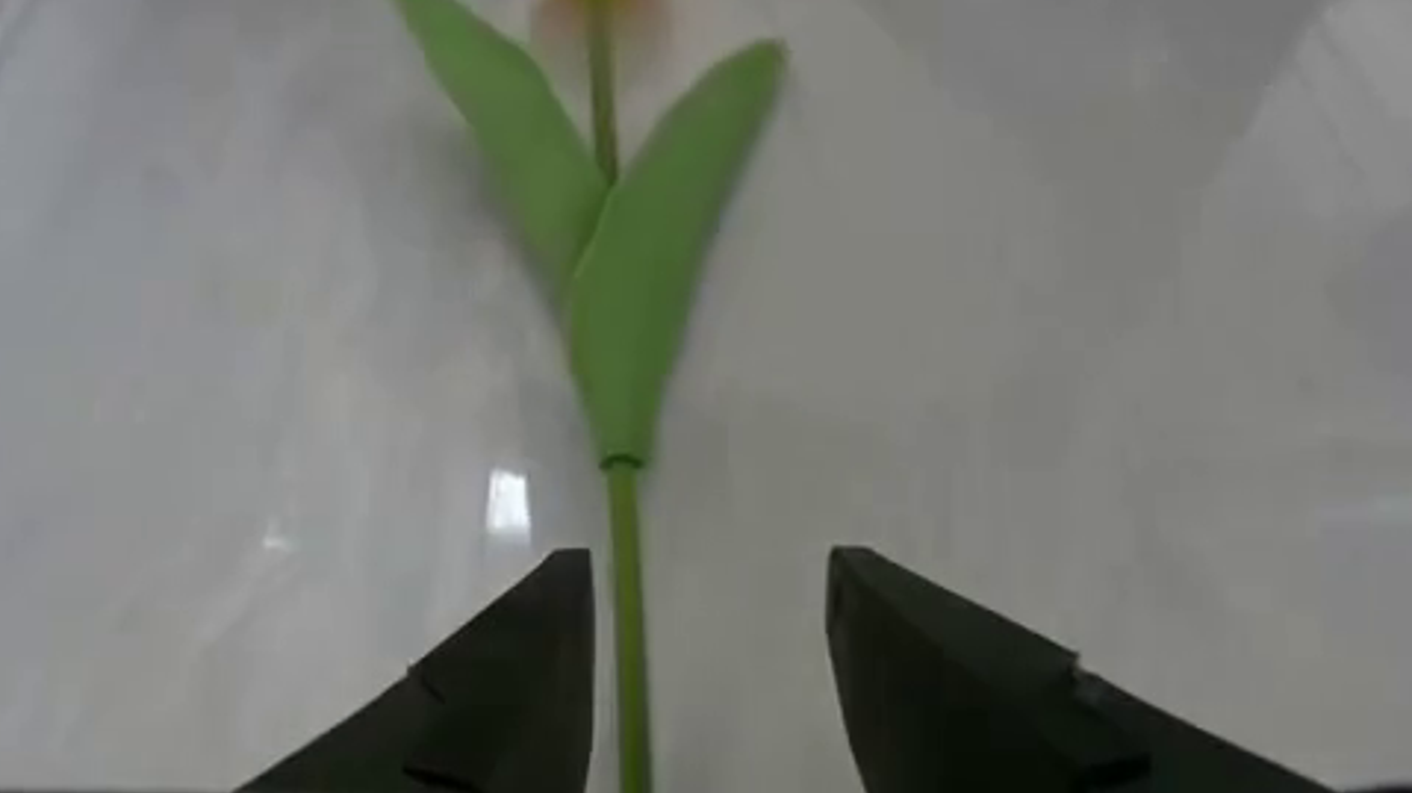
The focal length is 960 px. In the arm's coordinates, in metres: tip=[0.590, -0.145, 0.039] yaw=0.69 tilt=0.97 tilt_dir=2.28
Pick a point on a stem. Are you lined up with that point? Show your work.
Stem: at (623, 473)
Spot straight below the gripper: (700, 701)
Gap right in the picture: about -0.011 m
Gap up in the picture: about 0.037 m
Picture right, in the arm's axes = (cos(yaw), sin(yaw)) = (cos(0.69), sin(0.69)) = (0.771, 0.637)
Picture up, in the arm's axes = (-sin(yaw), cos(yaw)) = (-0.637, 0.771)
Move = gap right * picture right + gap up * picture up = -0.011 * (0.771, 0.637) + 0.037 * (-0.637, 0.771) = (-0.032, 0.022) m
Goal = tip + move = (0.590, -0.145) + (-0.032, 0.022) = (0.558, -0.123) m
Length of the move = sqrt((-0.032)^2 + 0.022^2) = 0.039 m
Lined up (within 0.02 m)? 0.039 >= 0.02, so no
